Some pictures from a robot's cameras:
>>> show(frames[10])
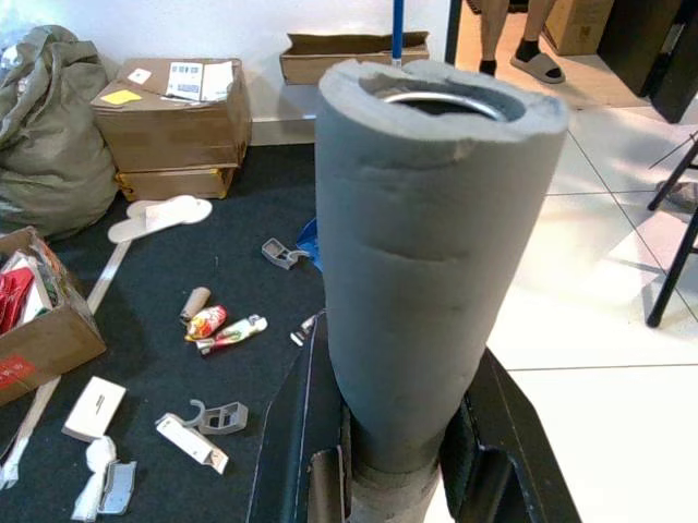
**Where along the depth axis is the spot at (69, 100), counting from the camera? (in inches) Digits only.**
46.3

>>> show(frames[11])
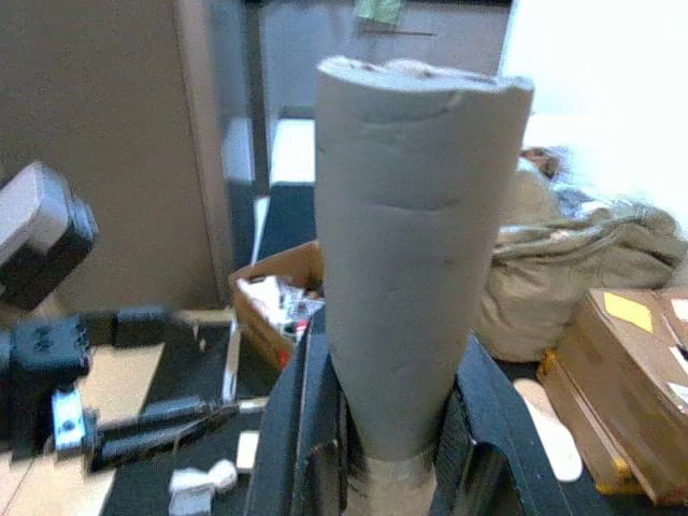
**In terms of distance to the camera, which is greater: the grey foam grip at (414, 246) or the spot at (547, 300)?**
spot at (547, 300)

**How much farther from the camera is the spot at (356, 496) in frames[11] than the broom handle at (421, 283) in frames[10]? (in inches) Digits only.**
1.2

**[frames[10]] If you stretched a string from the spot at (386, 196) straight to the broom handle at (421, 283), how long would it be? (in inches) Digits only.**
0.6

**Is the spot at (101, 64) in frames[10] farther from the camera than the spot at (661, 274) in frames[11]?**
yes

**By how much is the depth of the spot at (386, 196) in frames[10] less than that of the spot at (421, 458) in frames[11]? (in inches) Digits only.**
0.8

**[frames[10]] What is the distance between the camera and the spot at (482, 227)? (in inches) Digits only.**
2.3

